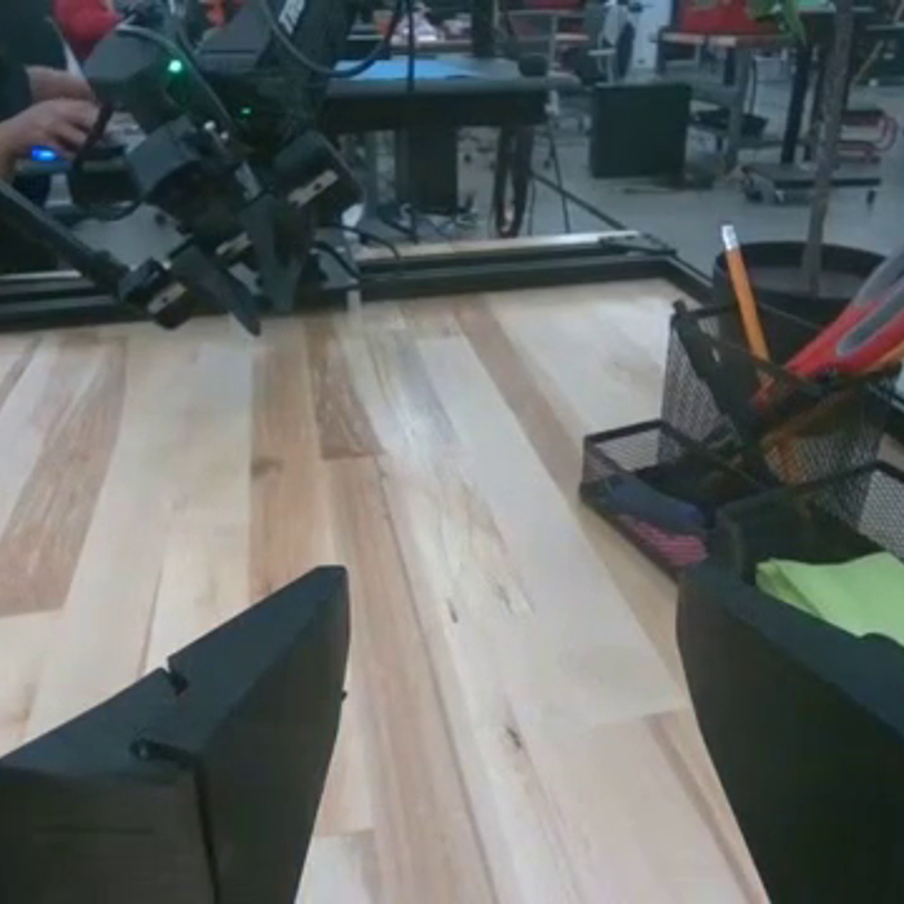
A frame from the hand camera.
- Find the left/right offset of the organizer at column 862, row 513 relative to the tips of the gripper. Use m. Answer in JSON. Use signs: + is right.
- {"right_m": 0.206}
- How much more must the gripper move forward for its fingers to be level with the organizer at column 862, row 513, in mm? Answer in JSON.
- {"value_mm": 286}
